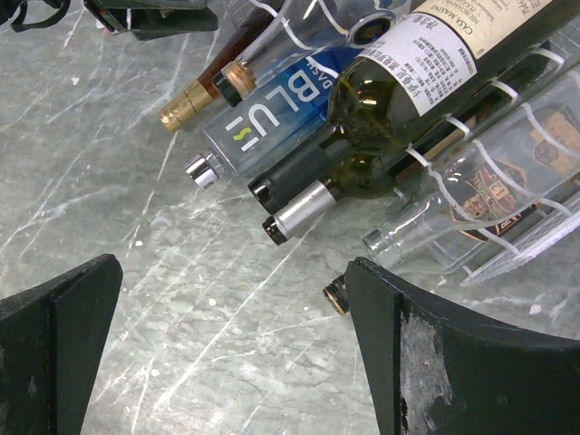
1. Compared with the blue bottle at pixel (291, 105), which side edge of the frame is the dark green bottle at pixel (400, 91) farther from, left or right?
left
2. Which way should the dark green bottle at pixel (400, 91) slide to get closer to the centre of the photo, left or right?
left
